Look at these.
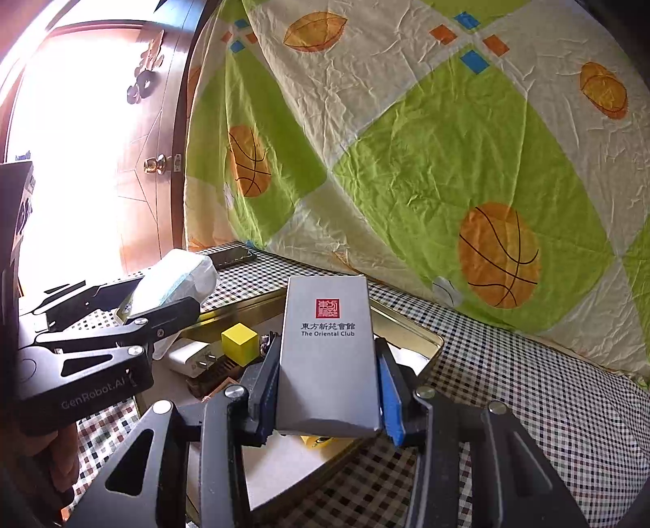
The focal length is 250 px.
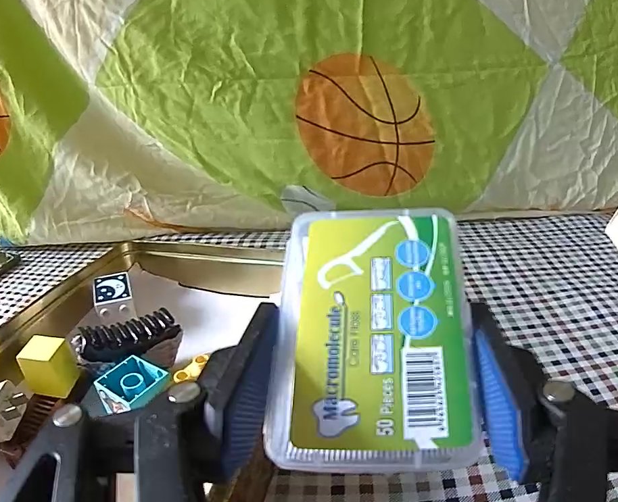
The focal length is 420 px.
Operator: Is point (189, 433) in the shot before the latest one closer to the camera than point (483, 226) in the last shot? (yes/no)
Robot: yes
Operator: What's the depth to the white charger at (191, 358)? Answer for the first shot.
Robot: ~7.6 inches
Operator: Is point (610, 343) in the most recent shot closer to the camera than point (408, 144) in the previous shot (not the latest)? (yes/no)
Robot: yes
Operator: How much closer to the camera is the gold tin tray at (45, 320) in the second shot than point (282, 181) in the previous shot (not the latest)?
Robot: 8.0 inches
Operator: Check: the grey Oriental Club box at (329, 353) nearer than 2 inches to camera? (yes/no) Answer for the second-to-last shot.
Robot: no
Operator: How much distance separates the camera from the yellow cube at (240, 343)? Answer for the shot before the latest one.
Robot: ~8.3 inches
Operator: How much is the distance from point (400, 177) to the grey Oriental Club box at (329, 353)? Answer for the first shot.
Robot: ~13.2 inches
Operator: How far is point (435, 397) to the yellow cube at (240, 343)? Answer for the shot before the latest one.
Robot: ~7.2 inches
